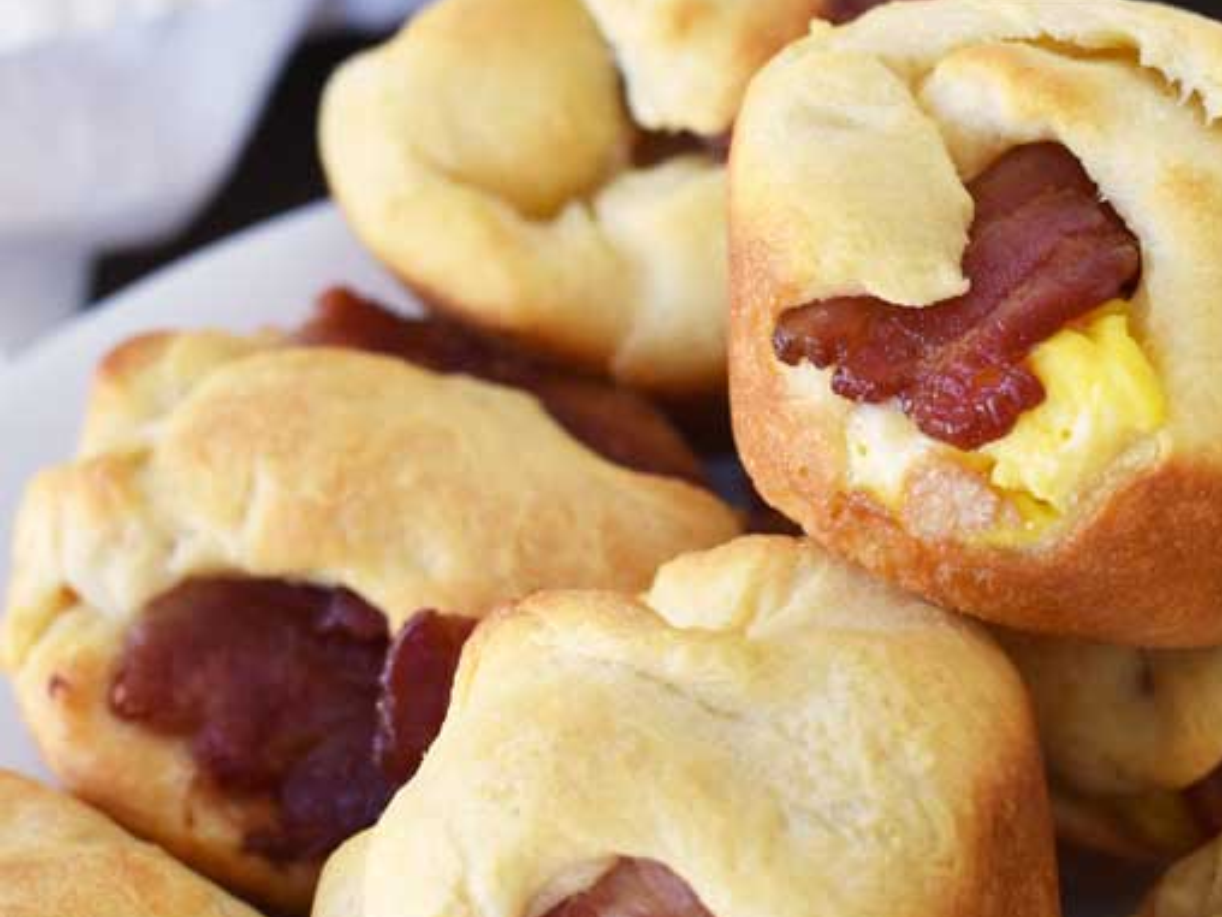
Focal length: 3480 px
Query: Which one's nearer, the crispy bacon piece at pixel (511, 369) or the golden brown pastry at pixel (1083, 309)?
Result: the golden brown pastry
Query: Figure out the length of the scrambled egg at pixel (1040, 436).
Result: 0.030 m
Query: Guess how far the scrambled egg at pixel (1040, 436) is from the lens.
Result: 0.327 m
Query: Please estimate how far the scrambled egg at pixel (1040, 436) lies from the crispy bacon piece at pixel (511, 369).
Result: 0.101 m
